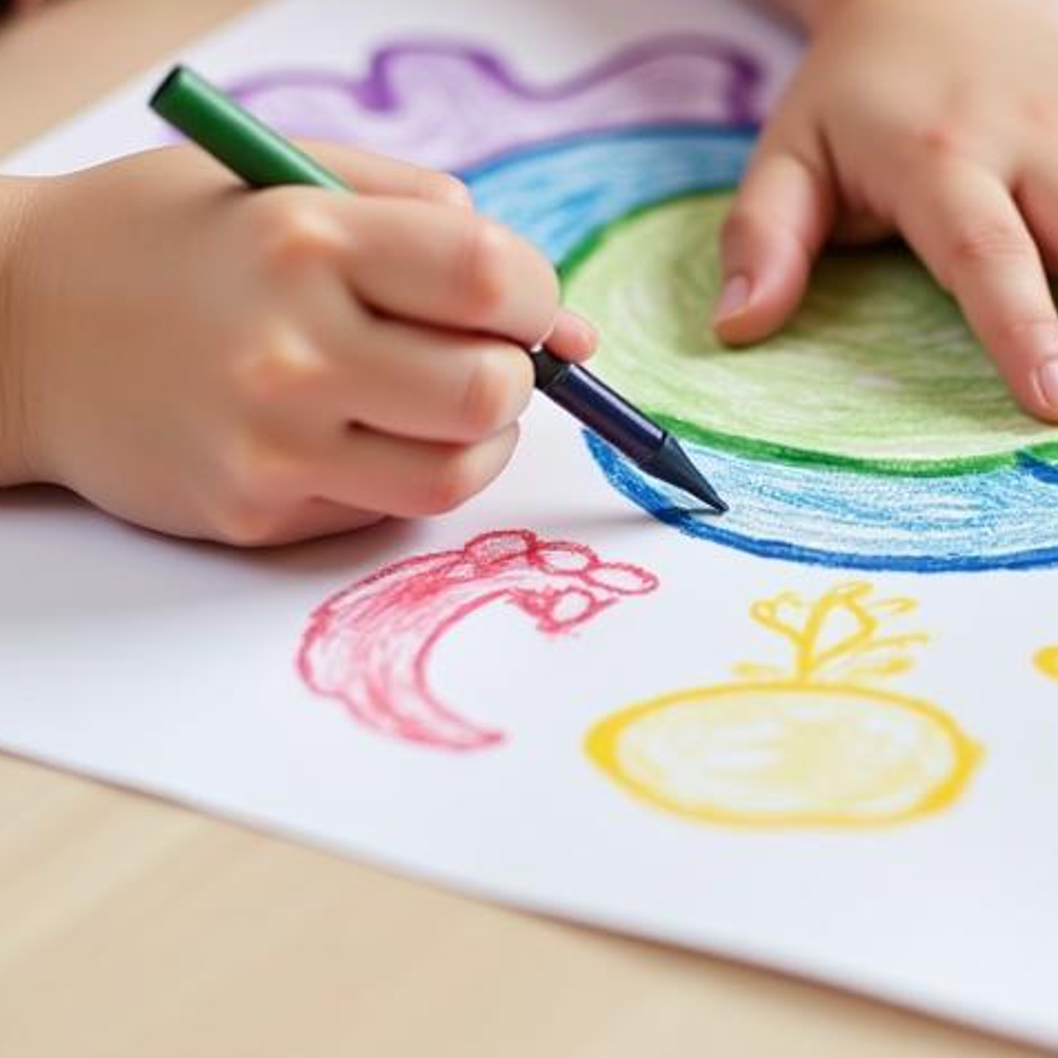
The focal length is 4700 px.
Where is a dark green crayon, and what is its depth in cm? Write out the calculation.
Location: (307, 174)
Opposite edges: (163, 83), (727, 505)
Size in pixels = sqrt((727 - 163)**2 + (505 - 83)**2) = 704 px
Actual size ~ 9.8 cm
Depth = focal length * actual size / size in pixels = 4700 * 9.8 / 704 = 65.4 cm
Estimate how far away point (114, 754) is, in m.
0.62
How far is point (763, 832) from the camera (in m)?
0.61
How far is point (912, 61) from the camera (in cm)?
75.3
